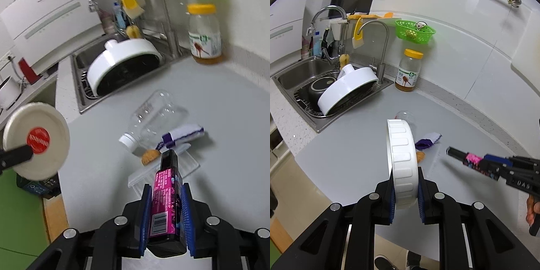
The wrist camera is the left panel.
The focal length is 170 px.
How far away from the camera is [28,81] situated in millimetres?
1129

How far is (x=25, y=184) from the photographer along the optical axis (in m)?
1.146

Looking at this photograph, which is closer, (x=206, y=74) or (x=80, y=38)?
(x=206, y=74)

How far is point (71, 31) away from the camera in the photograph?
88.2 centimetres

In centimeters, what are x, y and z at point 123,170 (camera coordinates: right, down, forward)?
(-2.2, 6.2, 29.9)

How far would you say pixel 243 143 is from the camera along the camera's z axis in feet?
0.802

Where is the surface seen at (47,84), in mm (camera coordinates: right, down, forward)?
(-629, -356, 1046)

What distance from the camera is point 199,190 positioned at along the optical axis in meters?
0.228

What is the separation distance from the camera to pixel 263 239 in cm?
4.8

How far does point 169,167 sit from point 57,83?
2.471 ft

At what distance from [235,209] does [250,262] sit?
6.78 inches

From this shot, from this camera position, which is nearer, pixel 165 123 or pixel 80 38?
pixel 165 123

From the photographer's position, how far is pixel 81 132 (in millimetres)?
411

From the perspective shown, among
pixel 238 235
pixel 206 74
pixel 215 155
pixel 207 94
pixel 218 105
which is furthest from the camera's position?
pixel 206 74

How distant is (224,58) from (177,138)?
35.0 cm

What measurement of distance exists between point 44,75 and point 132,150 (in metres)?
1.104

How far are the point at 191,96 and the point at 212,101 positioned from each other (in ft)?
0.164

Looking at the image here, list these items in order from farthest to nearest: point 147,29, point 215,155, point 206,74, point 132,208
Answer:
1. point 147,29
2. point 206,74
3. point 215,155
4. point 132,208

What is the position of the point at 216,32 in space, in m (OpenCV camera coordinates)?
(0.191, -0.268, 0.333)

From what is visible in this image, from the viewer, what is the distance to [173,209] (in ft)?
0.315

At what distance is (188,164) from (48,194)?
60.07 inches

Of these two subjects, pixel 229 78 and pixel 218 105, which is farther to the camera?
pixel 229 78

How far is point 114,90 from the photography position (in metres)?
0.468
